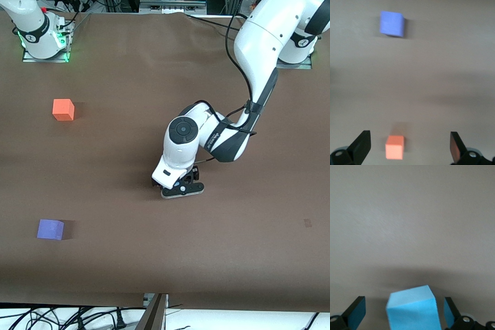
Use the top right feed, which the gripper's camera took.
Query: sideways offset the purple block at (391, 23) vs gripper
[A] left: 7.1 cm
[B] right: 7.1 cm
Result: A
Query: distance left right from fingers to the orange block at (394, 147)?
[A] left: 8.4 cm
[B] right: 8.4 cm
Result: A
Query: Find the depth of the orange block at (394, 147).
[A] 23.7 cm
[B] 51.0 cm
[C] 109.8 cm
[D] 236.5 cm
Result: B
